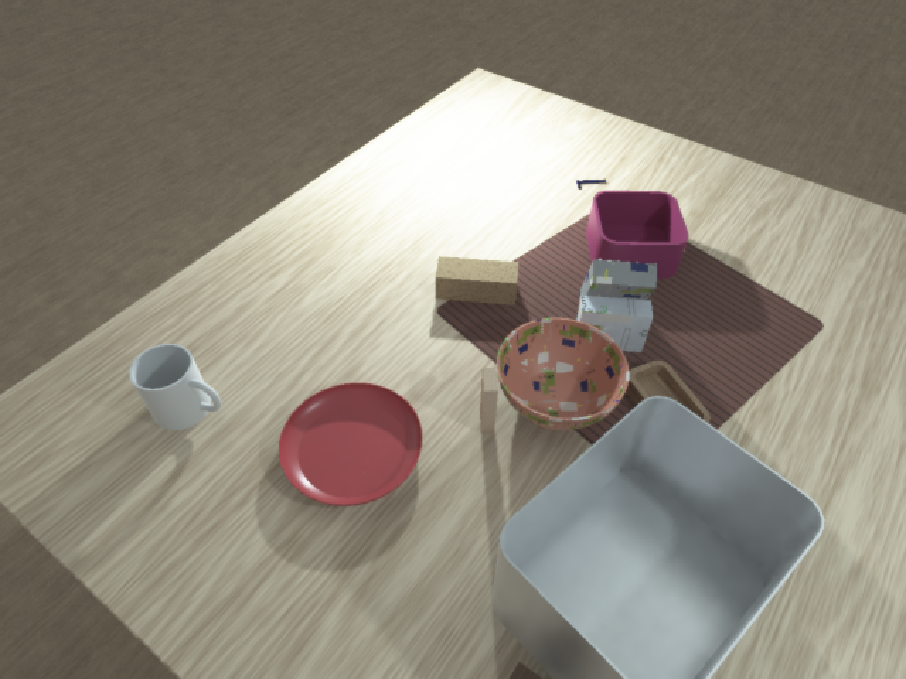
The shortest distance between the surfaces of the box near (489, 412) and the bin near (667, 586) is 15.1 centimetres.
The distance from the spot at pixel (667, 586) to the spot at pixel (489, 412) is 29.6 centimetres.
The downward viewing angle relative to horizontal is 49 degrees.
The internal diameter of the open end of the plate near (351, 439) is 18.7 centimetres.
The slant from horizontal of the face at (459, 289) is 90 degrees.
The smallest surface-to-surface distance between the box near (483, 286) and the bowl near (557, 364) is 10.9 centimetres.
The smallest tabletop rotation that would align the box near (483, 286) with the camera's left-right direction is 6 degrees.
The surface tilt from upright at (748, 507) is 0 degrees.
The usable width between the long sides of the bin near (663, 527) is 21.0 centimetres.
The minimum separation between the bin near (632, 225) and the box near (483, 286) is 13.9 centimetres.
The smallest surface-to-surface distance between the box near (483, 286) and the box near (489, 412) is 21.3 centimetres.
